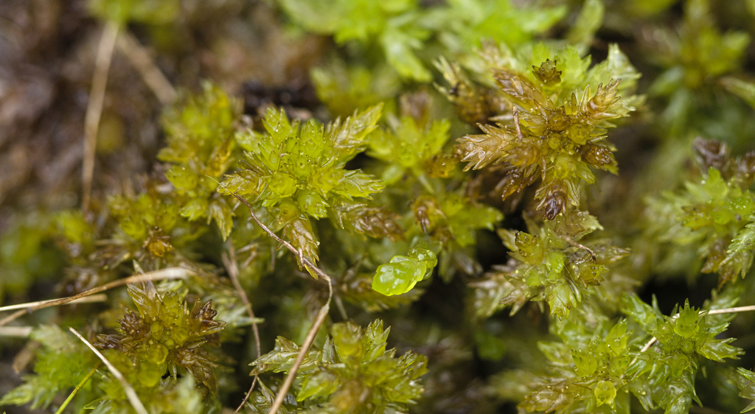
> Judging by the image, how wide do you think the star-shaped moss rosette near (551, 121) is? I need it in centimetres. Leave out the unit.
1.5
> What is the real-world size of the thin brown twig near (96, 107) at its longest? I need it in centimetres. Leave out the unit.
2.1
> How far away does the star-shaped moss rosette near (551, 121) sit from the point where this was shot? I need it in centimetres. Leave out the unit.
4.5
